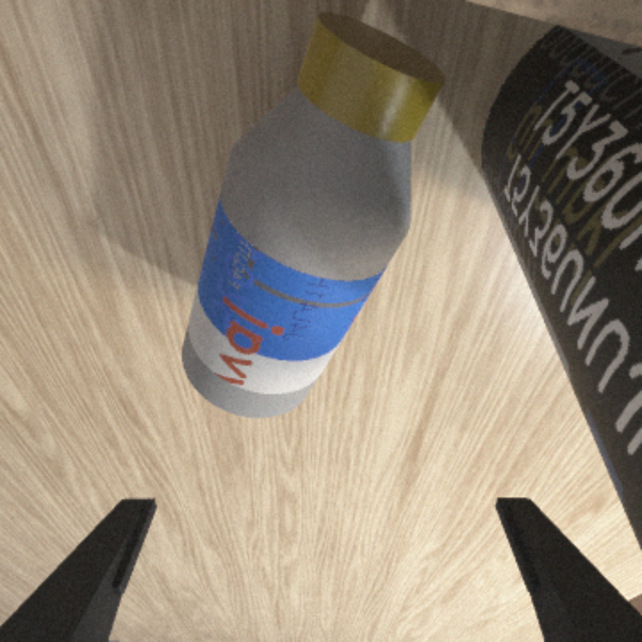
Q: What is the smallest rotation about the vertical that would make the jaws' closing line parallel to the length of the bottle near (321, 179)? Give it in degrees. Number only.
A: 68
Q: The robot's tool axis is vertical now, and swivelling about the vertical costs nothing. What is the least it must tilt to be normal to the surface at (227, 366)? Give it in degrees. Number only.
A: 21
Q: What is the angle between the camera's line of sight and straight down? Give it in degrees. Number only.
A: 44
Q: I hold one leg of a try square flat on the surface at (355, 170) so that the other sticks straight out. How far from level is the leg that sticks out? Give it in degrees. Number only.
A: 60
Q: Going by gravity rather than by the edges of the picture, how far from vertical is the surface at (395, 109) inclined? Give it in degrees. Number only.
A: 69
